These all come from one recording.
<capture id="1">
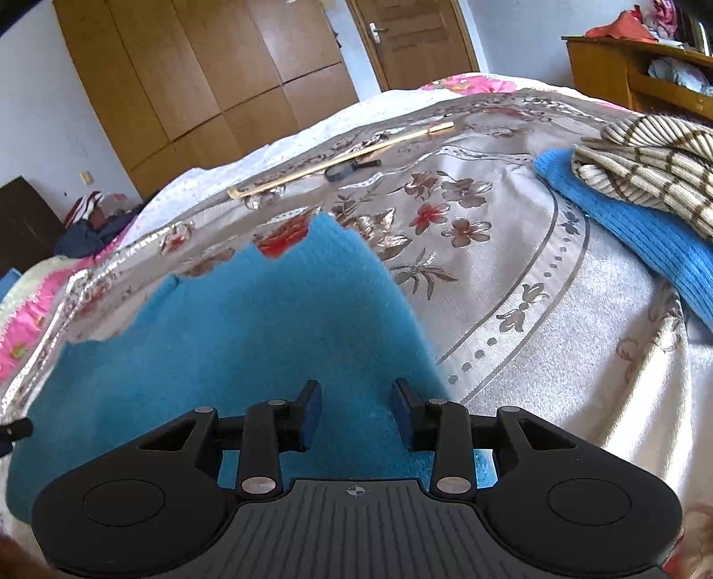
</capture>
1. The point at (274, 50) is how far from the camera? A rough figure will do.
158cm
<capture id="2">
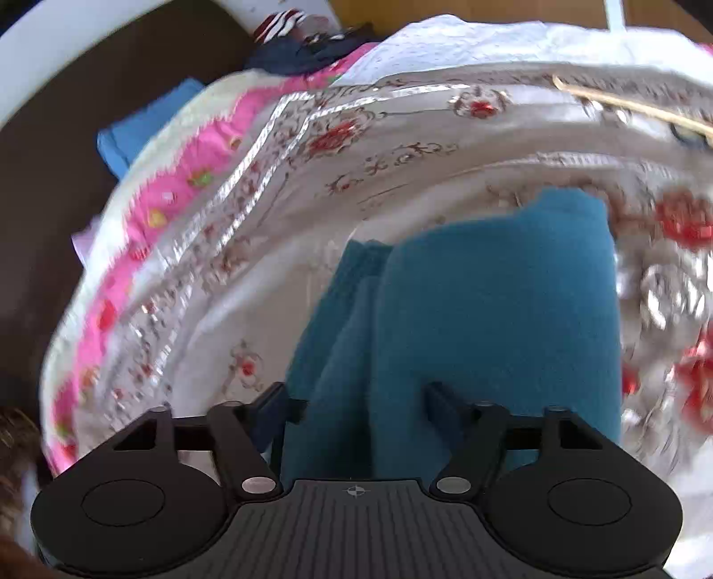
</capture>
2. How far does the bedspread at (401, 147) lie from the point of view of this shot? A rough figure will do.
46cm
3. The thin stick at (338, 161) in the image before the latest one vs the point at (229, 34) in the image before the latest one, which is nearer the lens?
the thin stick at (338, 161) in the image before the latest one
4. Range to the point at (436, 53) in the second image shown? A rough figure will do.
64cm
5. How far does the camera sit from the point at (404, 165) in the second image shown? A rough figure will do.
43cm
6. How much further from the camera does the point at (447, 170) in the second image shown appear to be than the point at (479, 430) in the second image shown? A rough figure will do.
31cm
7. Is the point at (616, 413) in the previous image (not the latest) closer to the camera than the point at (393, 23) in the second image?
yes
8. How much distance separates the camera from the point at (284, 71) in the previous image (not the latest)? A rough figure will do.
168cm
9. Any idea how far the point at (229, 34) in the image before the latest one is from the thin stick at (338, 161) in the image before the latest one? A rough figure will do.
186cm
